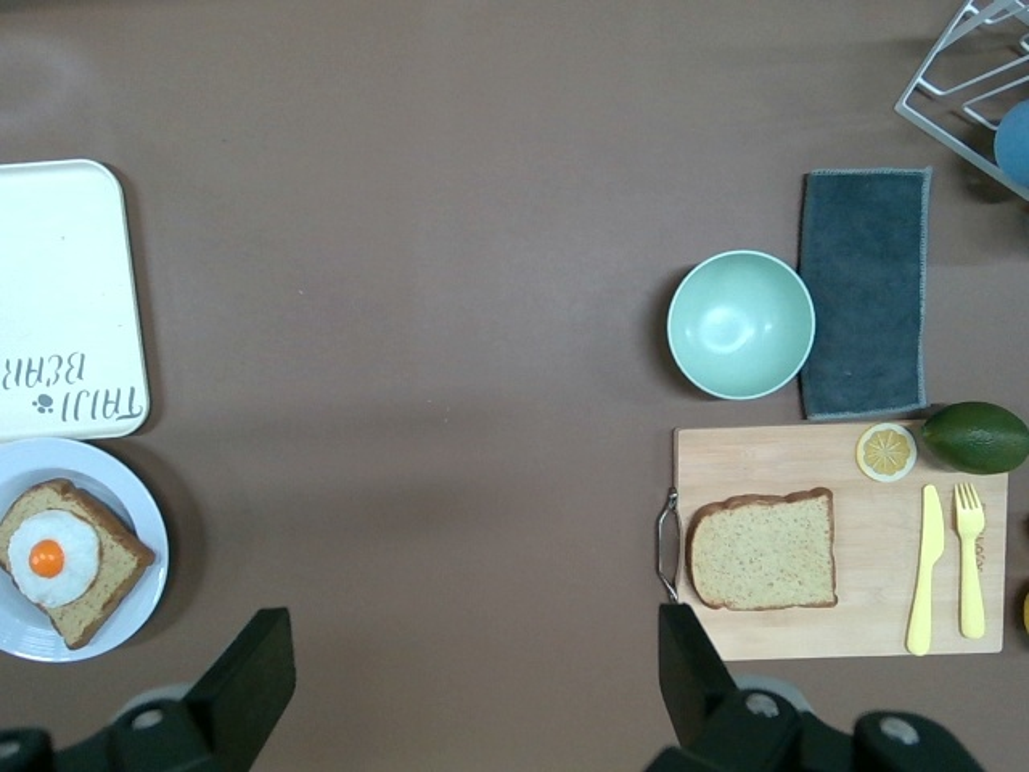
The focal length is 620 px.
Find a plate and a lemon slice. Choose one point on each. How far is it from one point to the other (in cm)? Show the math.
Plate: at (29, 462), depth ≈ 58.2 cm
Lemon slice: at (888, 451), depth ≈ 60.3 cm
Offset in the image plane ≈ 82.3 cm
Depth offset = 60.3 - 58.2 = 2.1 cm
Straight-line distance = √(offset in the image plane² + depth offset²) = √(82.3² + 2.1²) = 82.3 cm
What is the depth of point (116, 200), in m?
0.588
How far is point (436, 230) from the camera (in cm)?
59.8
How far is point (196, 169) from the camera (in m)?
0.592
